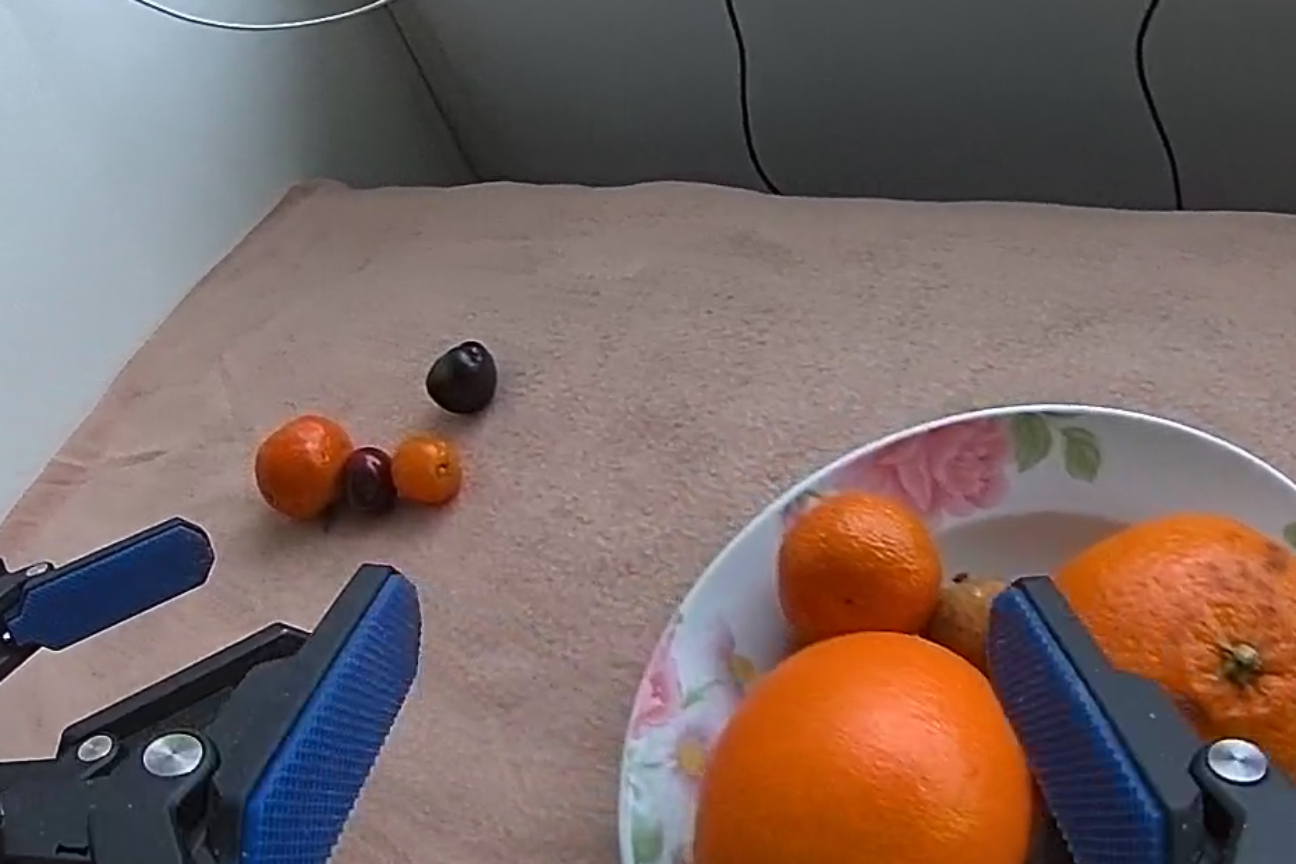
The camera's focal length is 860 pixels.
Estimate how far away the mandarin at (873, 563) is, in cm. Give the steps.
True size ≈ 3.6 cm
Endpoints: (777, 574), (939, 557)
Size in the image = √((939 − 777)² + (574 − 557)²) = 163 px
Distance from the camera = focal length × true size / size in the image = 860 × 3.6 / 163 = 19.0 cm
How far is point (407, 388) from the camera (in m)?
0.345
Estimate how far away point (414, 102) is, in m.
0.608
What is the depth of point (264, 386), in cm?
37.8
